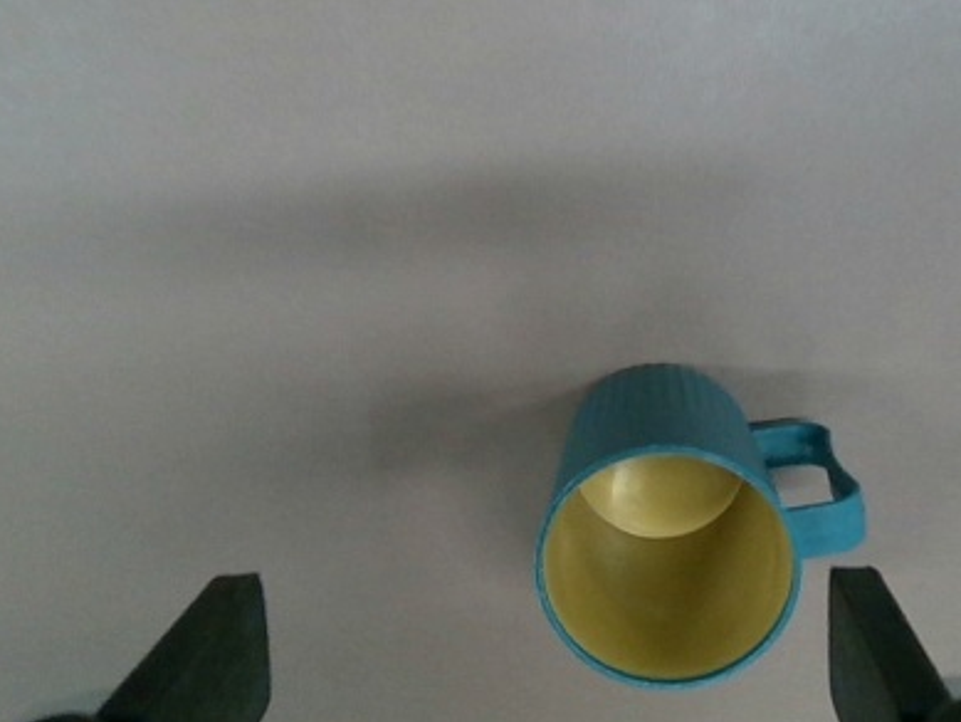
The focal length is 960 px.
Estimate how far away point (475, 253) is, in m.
0.375
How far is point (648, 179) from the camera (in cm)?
36.7
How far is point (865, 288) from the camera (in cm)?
37.1
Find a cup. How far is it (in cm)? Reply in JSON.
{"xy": [668, 552], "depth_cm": 37.4}
